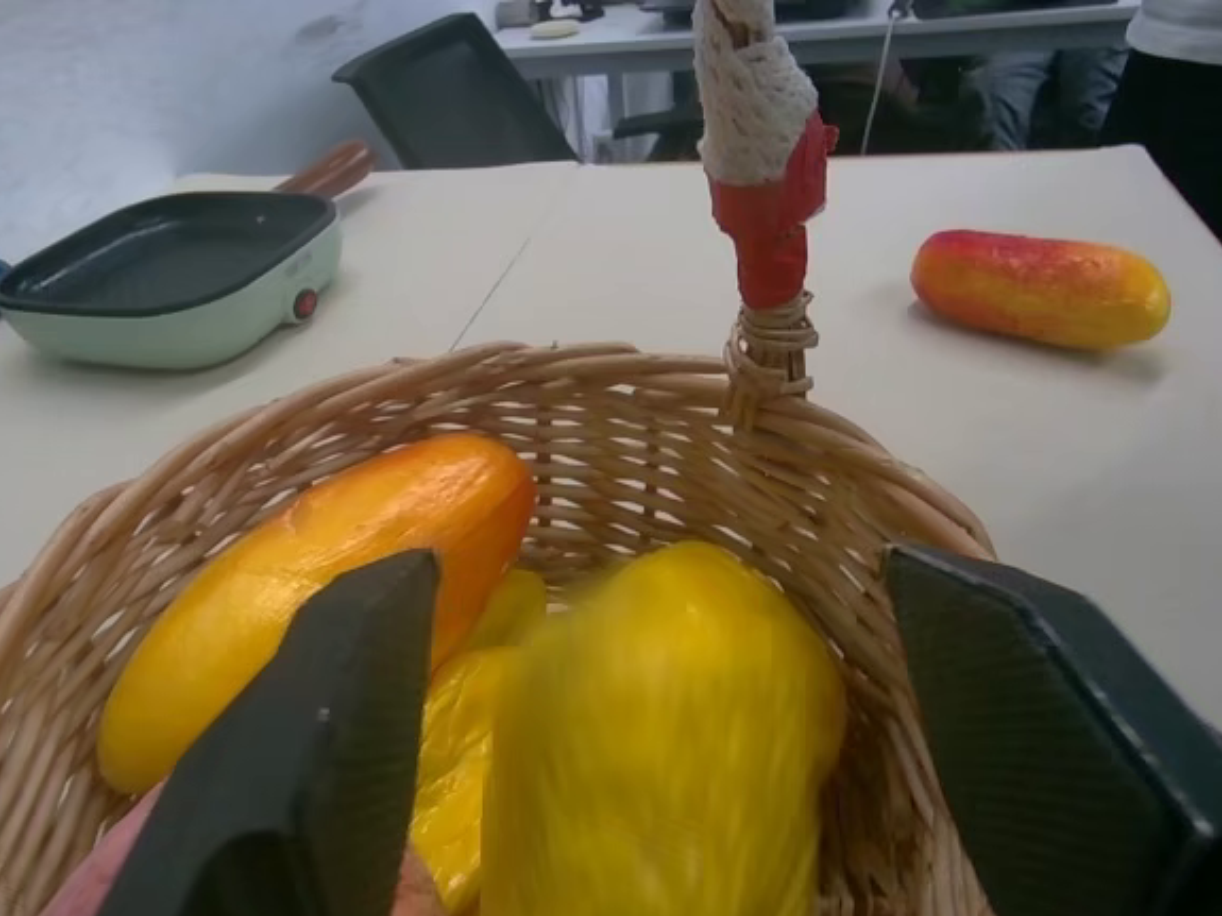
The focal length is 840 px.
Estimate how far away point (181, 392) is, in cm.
46.7
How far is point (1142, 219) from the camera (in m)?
0.521
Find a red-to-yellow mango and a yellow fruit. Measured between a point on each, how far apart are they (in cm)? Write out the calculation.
Red-to-yellow mango: at (1084, 296), depth ≈ 38.0 cm
Yellow fruit: at (517, 604), depth ≈ 23.8 cm
Offset in the image plane ≈ 28.0 cm
Depth offset = 38.0 − 23.8 = 14.2 cm
Total distance = √(offset in the image plane² + depth offset²) = √(28.0² + 14.2²) = 31.4 cm
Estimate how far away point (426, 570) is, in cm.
9.7
